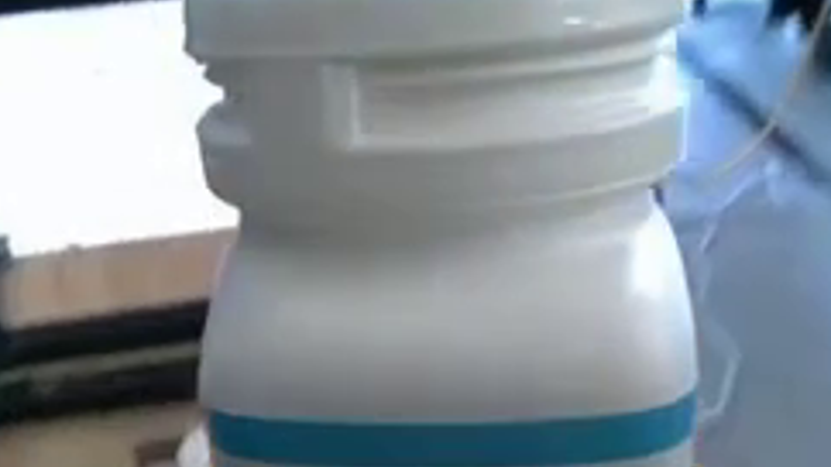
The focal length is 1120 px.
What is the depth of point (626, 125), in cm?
7.3
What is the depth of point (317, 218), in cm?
7.4
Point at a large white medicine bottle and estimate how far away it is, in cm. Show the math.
Location: (454, 386)
Edges: (209, 445), (696, 426)
Apparent size = √((696 − 209)² + (445 − 426)²) = 487 px
Physical size ≈ 3.4 cm
Distance from the camera = focal length × physical size ÷ apparent size = 1120 × 3.4 ÷ 487 = 7.8 cm
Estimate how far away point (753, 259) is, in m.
2.217
